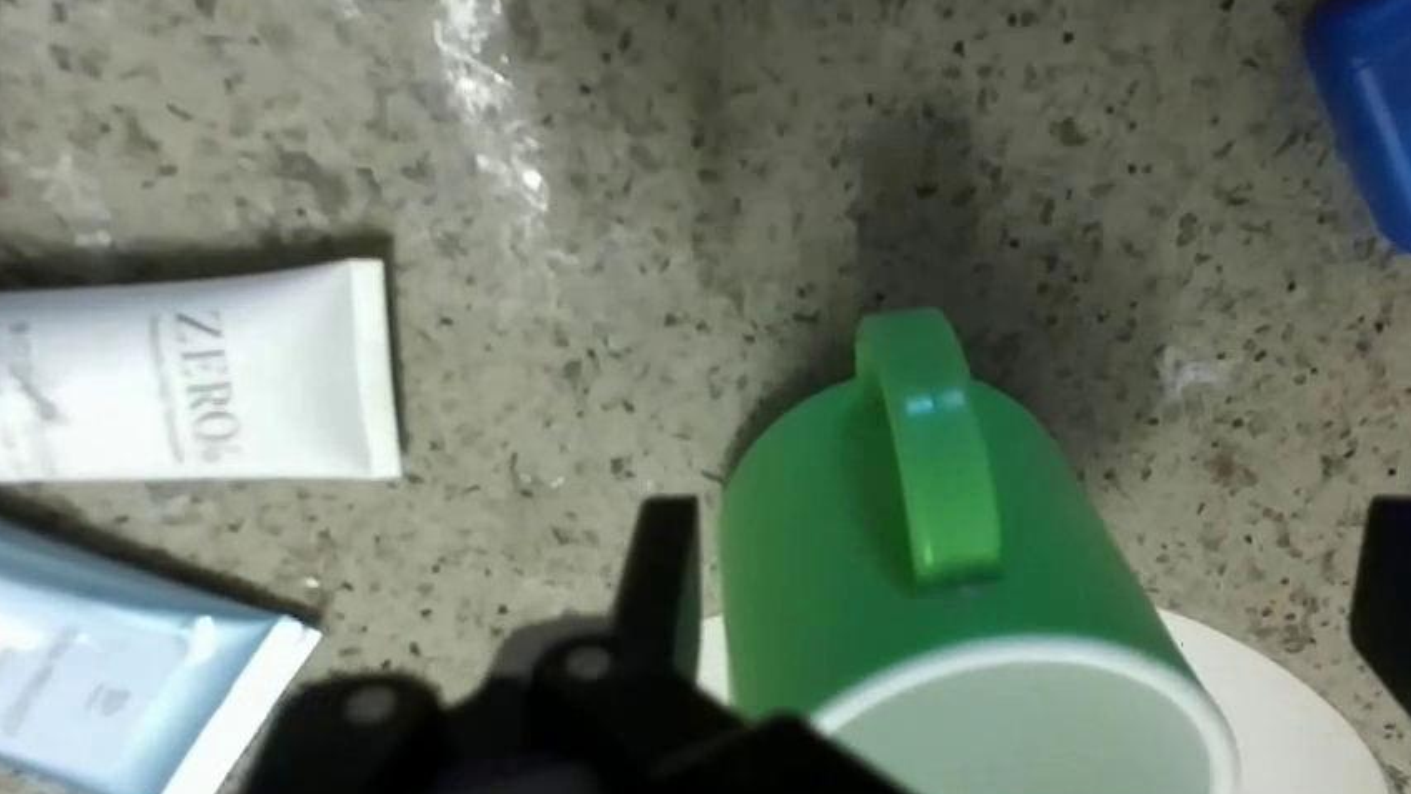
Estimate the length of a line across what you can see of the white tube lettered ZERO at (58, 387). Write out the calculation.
Physical size ≈ 3.2 cm
Opposite edges: (57, 288), (60, 481)
Size in pixels = √((60 - 57)² + (481 - 288)²) = 193 px
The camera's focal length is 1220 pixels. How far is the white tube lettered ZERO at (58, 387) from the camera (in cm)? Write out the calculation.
Distance = focal length × physical size / size in pixels = 1220 × 3.2 / 193 = 20.2 cm
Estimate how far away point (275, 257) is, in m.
0.211
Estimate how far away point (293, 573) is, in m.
0.246
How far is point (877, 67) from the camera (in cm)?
20.7
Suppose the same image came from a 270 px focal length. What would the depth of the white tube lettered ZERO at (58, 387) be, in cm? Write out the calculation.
Distance = focal length × physical size / size in pixels = 270 × 3.2 / 193 = 4.5 cm
